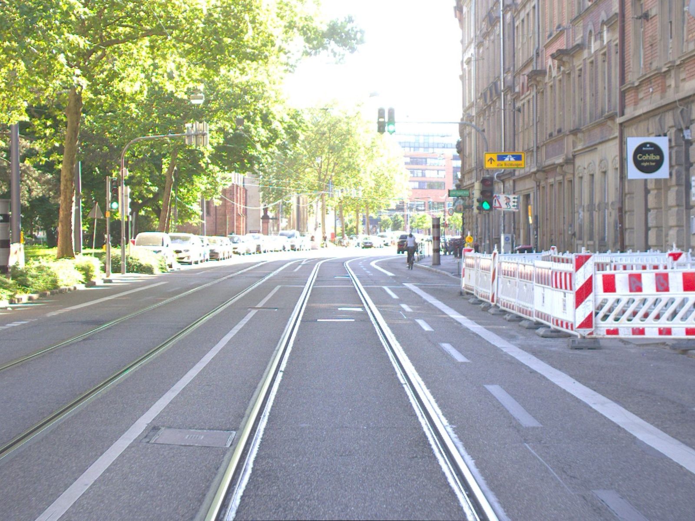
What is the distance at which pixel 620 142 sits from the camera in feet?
131

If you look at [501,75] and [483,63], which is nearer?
[501,75]

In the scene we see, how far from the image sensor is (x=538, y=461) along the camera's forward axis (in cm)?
977

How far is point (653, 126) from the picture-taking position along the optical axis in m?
35.8

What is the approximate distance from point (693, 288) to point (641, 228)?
18322mm

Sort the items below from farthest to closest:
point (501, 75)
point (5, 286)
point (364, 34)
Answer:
point (501, 75), point (364, 34), point (5, 286)

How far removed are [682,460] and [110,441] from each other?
156 inches

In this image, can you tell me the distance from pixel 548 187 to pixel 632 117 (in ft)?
52.4

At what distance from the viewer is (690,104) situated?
32139mm

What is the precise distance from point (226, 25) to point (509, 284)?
13211 millimetres

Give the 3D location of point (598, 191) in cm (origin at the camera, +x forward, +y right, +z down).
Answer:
(4395, 742, -203)

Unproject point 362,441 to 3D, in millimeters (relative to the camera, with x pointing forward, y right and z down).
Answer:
(10848, 108, 1314)

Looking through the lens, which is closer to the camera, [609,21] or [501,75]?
[609,21]

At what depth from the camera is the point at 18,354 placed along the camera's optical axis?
59.3ft

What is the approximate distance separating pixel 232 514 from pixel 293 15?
116 ft

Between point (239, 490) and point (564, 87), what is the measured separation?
4356 centimetres

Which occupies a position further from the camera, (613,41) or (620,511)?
(613,41)

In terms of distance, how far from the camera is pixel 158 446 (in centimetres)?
1044

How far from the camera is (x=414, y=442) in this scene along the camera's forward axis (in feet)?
35.3

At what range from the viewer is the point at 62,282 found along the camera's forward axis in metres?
37.9

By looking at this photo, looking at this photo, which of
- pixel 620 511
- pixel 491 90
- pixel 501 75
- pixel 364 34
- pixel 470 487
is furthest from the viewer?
pixel 491 90

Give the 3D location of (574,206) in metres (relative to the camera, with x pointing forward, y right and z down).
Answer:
(49.15, 7.47, -1.78)

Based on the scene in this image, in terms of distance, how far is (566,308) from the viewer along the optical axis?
22.5 meters
